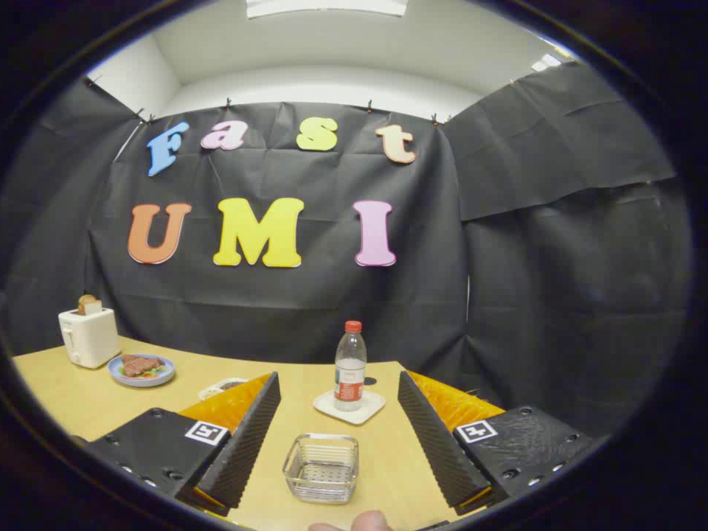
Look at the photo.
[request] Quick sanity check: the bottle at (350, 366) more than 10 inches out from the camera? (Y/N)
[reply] Y.
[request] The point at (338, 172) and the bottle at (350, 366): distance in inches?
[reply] Roughly 34.9 inches.
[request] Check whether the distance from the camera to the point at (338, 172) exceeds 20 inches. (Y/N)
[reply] Y.
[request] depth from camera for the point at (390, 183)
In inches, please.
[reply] Roughly 39.5 inches.
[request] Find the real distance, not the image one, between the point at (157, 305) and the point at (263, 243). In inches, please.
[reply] Roughly 21.7 inches.
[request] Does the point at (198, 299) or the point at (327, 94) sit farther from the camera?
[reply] The point at (327, 94).
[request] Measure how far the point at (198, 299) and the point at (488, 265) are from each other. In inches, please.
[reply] Roughly 45.4 inches.
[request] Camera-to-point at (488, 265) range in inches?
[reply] Roughly 33.6 inches.
